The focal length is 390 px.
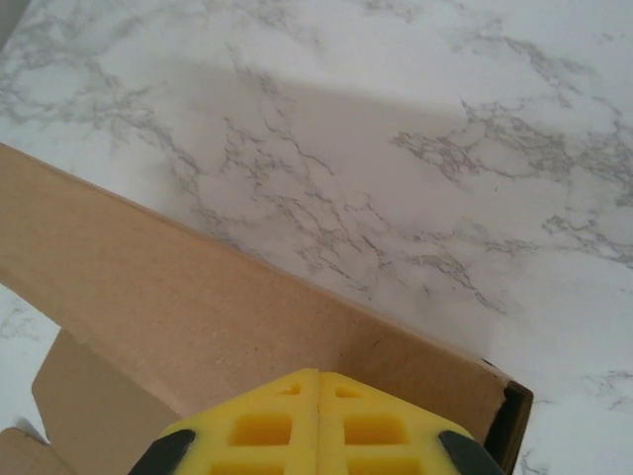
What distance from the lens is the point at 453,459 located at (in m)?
0.056

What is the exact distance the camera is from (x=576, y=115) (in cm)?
24.8

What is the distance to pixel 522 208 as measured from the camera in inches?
9.62

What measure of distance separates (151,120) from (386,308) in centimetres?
29.0

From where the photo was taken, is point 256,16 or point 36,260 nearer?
point 36,260

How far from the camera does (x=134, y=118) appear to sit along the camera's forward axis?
38.8 cm

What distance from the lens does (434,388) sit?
89 mm

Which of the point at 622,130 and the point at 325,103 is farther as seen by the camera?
the point at 325,103

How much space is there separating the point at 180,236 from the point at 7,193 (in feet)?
0.345

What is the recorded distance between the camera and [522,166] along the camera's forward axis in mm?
251

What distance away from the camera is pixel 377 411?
0.071 meters

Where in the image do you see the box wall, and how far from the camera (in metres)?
(198,307), 0.120 metres

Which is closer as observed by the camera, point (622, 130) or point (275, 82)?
point (622, 130)

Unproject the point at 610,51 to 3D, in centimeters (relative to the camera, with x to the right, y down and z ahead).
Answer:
(19.2, -12.3, 25.2)

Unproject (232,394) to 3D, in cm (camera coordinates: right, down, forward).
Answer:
(-2.3, 4.3, 10.8)

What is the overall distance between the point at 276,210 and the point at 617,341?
9.08 inches

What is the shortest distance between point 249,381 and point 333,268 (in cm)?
17.2

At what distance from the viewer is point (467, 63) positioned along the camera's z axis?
28.3 cm
